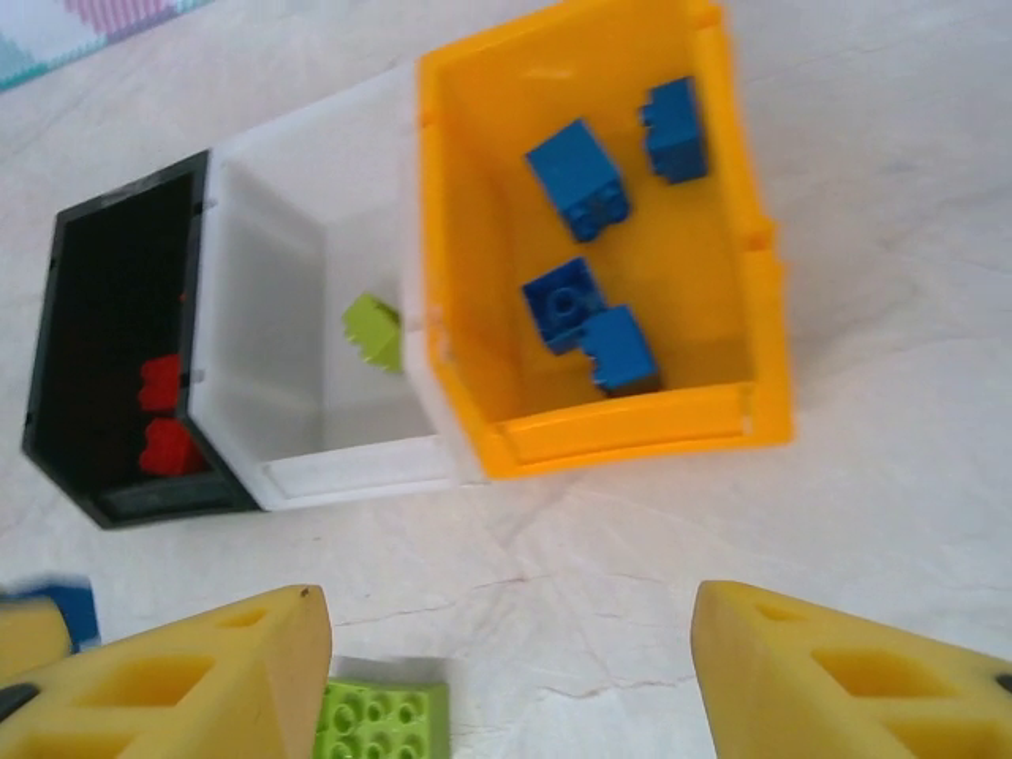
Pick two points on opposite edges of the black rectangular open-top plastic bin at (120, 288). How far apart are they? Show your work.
True size: about 18.2 cm
Opposite edges: (101, 197), (146, 521)
Size in the image = sqrt((146 - 101)^2 + (521 - 197)^2) = 327 px
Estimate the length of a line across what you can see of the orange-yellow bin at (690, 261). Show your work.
True size: about 12.1 cm
Opposite edges: (424, 253), (763, 210)
Size in the image = sqrt((763 - 424)^2 + (253 - 210)^2) = 342 px
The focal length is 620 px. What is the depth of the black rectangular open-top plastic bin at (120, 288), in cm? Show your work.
Depth = focal length * true size / size in the image = 620 * 18.2 / 327 = 34.5 cm
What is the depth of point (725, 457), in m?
0.26
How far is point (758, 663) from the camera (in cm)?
7.1
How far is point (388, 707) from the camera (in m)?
0.27
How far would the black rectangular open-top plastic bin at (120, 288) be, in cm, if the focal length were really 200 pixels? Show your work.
Depth = focal length * true size / size in the image = 200 * 18.2 / 327 = 11.1 cm
